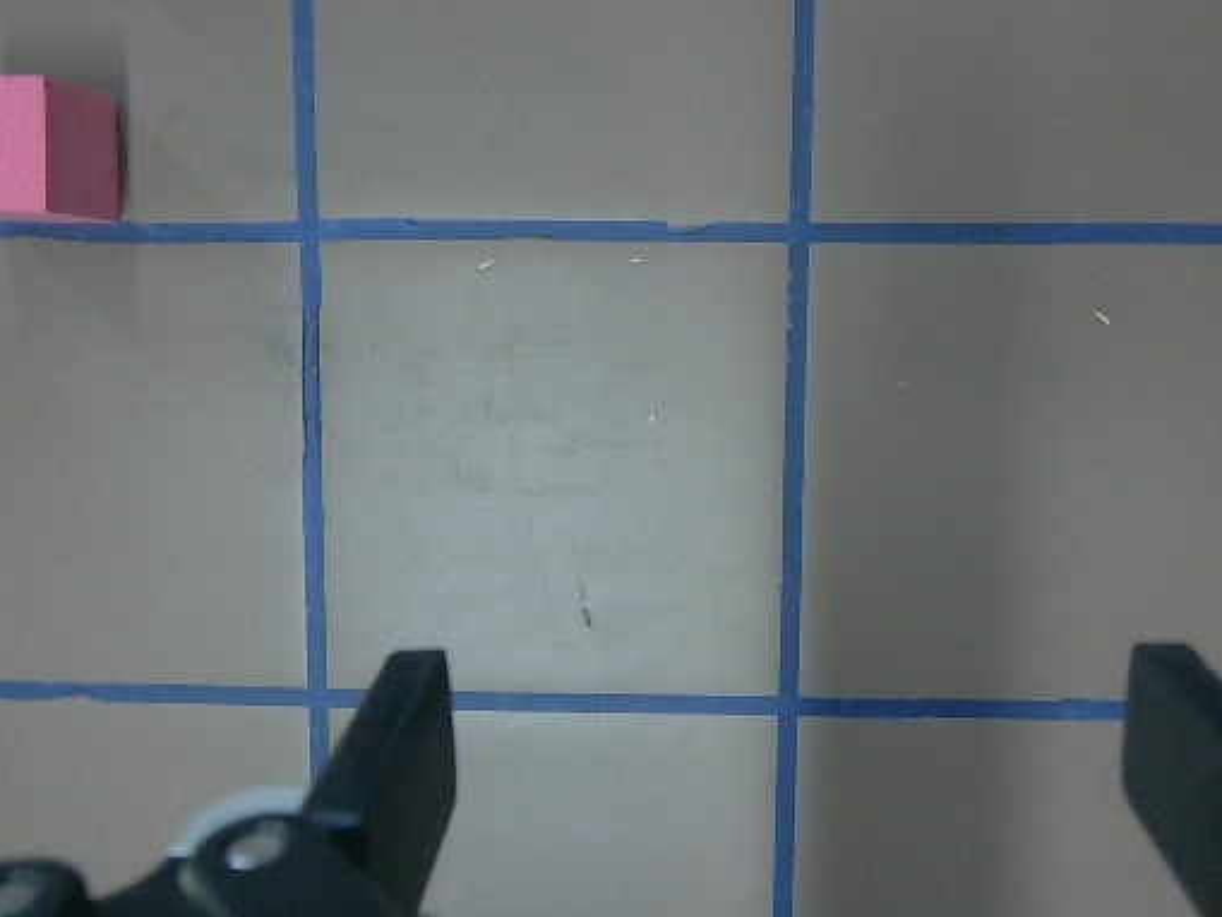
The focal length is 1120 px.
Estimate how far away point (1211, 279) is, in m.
0.54
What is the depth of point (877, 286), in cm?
54.2
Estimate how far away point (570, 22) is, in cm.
53.2
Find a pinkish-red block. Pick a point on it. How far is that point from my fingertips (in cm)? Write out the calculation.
Where the fingertips would meet: pixel (786, 669), depth ≈ 15.9 cm
Pinkish-red block: pixel (18, 145), depth ≈ 48.5 cm
Ahead = object depth - fingertip depth = 48.5 - 15.9 = 32.6 cm
Right of the fingertips ≈ -31.0 cm
Down from the fingertips ≈ -14.8 cm
Distance = √(ahead² + right² + down²) = √(32.6² + (-31.0)² + (-14.8)²) = 47.4 cm
